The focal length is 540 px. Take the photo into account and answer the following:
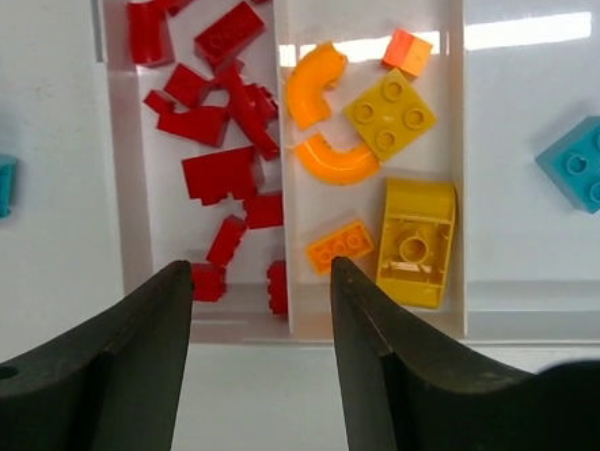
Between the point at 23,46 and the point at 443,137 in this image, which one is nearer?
the point at 443,137

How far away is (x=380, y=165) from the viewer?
0.855 ft

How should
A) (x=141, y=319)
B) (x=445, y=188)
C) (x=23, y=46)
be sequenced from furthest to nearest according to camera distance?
1. (x=23, y=46)
2. (x=445, y=188)
3. (x=141, y=319)

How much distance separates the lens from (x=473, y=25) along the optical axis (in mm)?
251

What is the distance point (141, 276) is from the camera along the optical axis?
27.8 cm

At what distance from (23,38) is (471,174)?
0.818 feet

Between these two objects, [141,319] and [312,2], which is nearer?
[141,319]

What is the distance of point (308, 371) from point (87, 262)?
0.14 m

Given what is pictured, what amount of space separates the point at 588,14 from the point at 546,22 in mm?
19

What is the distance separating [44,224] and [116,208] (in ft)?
0.27

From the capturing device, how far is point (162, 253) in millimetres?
290

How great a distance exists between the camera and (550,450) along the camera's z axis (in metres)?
0.04

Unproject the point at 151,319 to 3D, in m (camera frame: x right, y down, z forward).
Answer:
(-0.029, 0.018, 0.103)

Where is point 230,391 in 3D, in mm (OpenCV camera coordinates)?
(-41, 96, 313)

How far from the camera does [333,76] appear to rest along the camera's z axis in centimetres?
24.7

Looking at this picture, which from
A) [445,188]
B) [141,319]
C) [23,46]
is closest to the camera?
[141,319]

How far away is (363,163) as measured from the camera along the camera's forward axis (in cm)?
26.1

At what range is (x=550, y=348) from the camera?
28.4cm

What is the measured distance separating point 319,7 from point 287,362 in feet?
0.62

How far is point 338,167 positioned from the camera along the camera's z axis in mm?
261

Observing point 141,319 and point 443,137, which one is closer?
point 141,319

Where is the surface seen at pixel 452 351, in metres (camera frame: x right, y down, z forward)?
(0.024, 0.019, 0.085)

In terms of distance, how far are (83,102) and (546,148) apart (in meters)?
0.24
